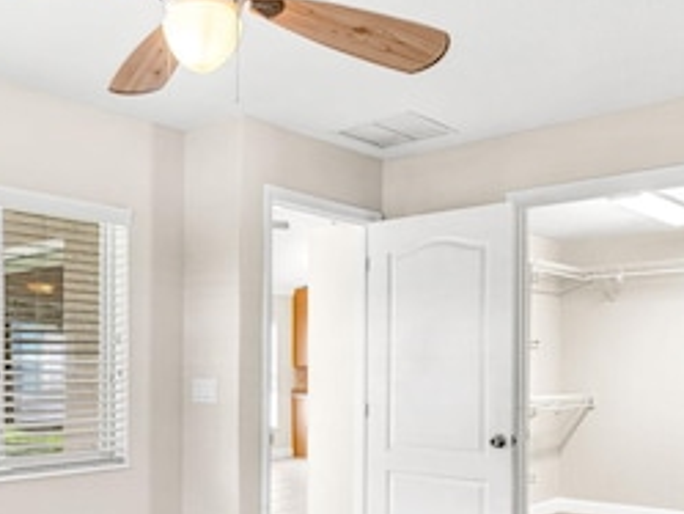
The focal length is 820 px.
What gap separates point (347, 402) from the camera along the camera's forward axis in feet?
15.7

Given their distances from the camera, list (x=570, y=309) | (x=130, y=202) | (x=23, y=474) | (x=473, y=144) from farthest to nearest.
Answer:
(x=570, y=309) > (x=473, y=144) > (x=130, y=202) > (x=23, y=474)

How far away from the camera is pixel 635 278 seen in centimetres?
730

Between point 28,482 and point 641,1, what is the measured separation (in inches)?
115

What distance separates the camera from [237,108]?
12.9 feet

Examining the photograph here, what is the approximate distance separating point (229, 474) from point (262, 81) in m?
1.78

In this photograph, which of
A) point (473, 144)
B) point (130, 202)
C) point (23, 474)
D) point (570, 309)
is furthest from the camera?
point (570, 309)

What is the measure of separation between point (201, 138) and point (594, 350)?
4614mm

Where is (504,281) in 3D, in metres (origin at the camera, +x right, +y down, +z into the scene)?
(0.77, 0.14, 4.24)

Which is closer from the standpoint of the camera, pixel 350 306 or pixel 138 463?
pixel 138 463

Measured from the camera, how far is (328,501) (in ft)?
15.9

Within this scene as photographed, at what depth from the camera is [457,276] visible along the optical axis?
438cm

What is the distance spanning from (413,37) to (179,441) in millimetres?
2588

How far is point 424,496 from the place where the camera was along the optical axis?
4.34 metres

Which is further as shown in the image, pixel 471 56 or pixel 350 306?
pixel 350 306

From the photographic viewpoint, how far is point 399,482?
4.43 m

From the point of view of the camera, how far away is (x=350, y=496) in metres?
4.77

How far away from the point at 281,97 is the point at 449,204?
1271mm

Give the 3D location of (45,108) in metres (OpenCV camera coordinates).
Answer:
(-1.32, -0.65, 3.61)

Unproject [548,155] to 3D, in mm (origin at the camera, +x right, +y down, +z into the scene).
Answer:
(981, -472, 4358)

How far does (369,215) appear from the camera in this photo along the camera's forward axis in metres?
4.76

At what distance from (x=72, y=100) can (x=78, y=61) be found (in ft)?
1.58
